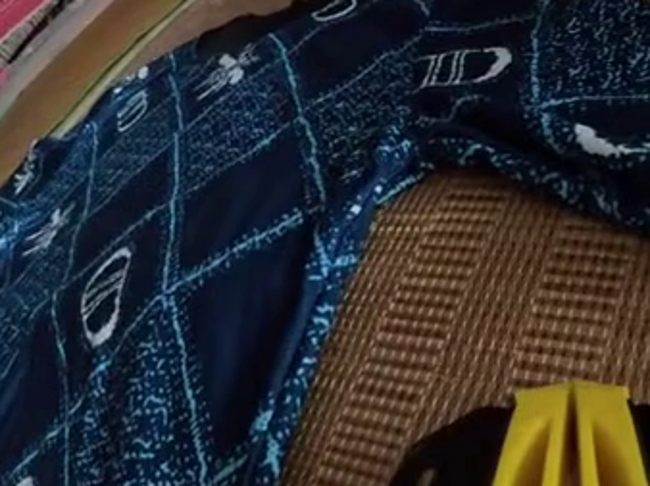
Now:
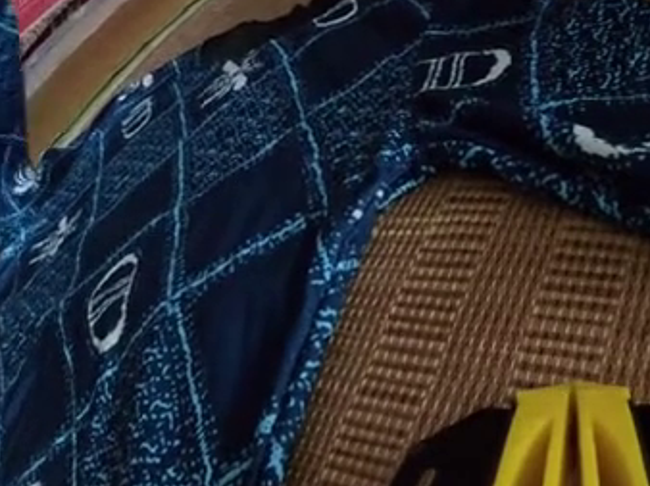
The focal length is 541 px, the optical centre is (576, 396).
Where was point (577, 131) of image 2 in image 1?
[579, 130]
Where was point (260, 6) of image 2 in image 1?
[259, 0]
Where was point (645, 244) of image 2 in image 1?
[645, 245]
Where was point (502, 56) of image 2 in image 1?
[503, 54]
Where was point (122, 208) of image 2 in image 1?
[116, 201]
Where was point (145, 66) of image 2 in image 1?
[140, 58]
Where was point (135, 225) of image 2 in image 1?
[129, 219]
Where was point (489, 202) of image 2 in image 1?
[488, 200]
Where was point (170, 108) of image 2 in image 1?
[165, 100]
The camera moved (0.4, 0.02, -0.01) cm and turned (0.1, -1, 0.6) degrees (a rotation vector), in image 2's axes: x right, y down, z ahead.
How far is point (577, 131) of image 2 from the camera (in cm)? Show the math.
Same point in image 1: (579, 130)
Lens distortion: too large to triangulate
Depth by eye ≈ 29.4 cm
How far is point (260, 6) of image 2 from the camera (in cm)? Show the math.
Same point in image 1: (259, 0)
Lens distortion: too large to triangulate
Depth by eye ≈ 66.2 cm
